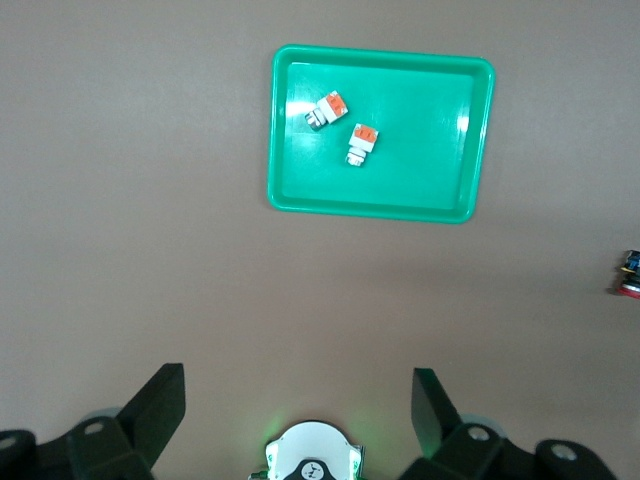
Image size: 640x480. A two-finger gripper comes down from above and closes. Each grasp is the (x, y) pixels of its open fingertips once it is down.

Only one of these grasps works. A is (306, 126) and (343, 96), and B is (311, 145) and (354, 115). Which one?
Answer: A

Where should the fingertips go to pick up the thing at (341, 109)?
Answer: [[315, 97], [335, 128]]

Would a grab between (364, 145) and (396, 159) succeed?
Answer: No

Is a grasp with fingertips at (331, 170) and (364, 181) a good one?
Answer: No

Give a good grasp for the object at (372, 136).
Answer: [[343, 139], [375, 152]]

